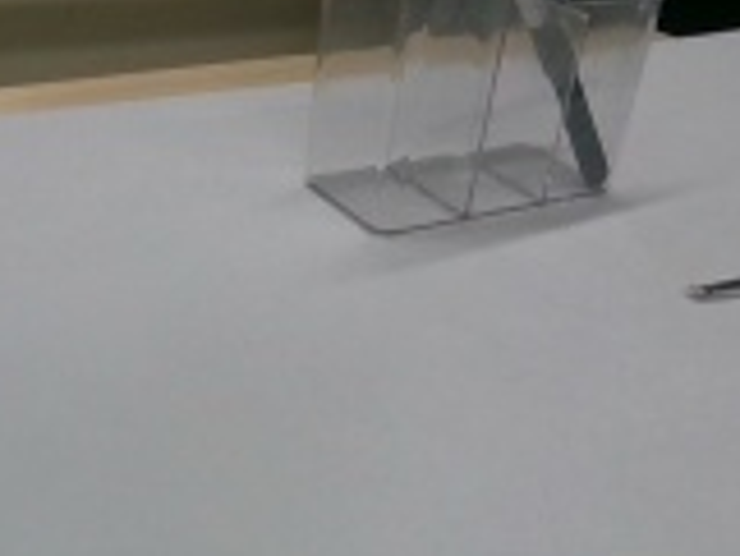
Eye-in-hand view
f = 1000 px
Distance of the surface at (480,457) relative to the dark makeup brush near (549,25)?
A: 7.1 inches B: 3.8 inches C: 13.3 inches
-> A: 7.1 inches
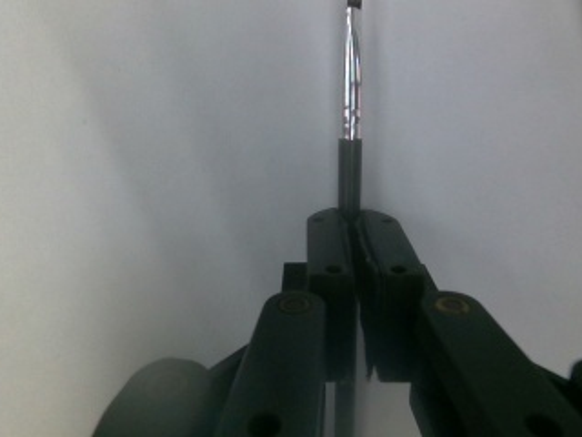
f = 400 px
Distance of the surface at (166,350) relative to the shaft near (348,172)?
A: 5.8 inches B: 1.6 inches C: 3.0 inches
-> C: 3.0 inches
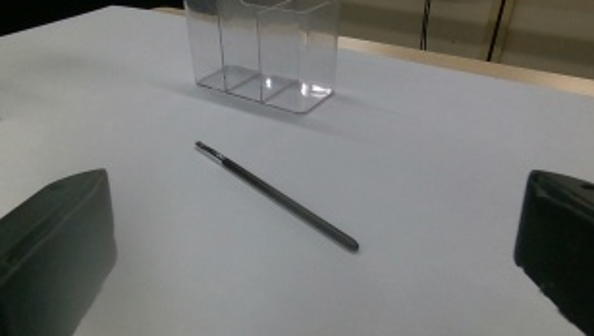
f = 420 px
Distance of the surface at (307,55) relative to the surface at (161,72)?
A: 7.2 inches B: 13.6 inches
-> A: 7.2 inches
